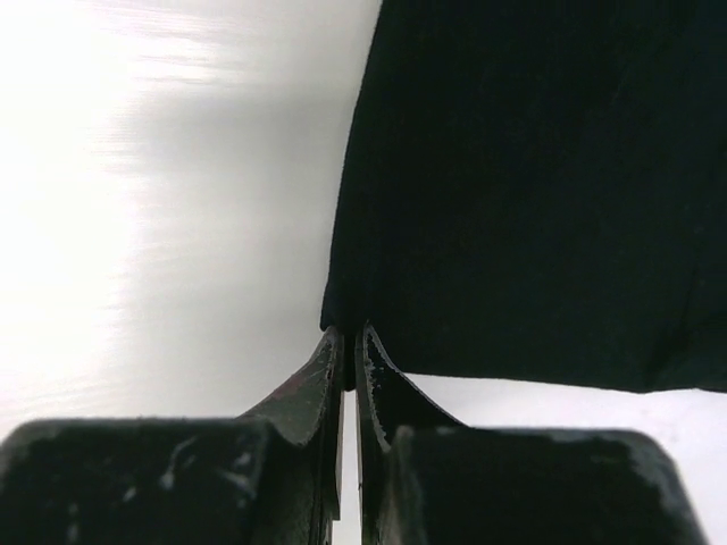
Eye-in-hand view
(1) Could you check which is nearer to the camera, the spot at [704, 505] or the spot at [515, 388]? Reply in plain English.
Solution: Going with the spot at [515, 388].
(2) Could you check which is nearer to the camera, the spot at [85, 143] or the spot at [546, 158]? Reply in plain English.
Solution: Going with the spot at [85, 143].
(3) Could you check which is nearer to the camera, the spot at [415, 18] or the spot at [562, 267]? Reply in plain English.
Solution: Going with the spot at [415, 18].
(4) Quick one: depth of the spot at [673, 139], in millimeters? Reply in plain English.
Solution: Around 185 millimetres.
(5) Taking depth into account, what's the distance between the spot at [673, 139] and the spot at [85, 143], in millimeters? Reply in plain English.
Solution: My estimate is 218 millimetres.
